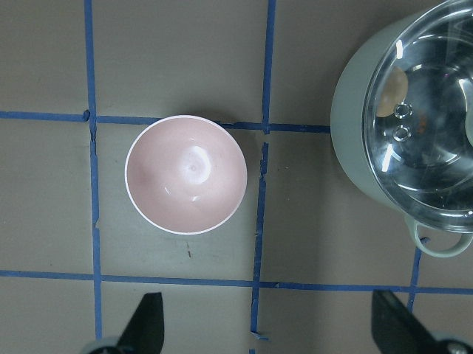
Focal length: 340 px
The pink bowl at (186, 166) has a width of 14.8 cm.
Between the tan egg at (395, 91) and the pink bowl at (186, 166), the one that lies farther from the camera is the pink bowl.
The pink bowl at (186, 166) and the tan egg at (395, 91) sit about 27.9 cm from each other.
